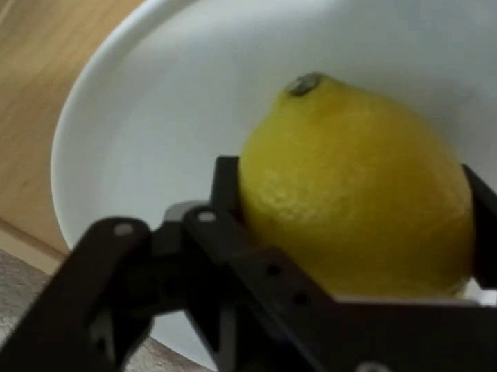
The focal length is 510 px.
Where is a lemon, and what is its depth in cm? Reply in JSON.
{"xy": [358, 208], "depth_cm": 12.5}
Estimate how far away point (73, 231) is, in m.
0.21
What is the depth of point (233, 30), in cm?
15.2
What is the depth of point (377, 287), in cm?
12.5
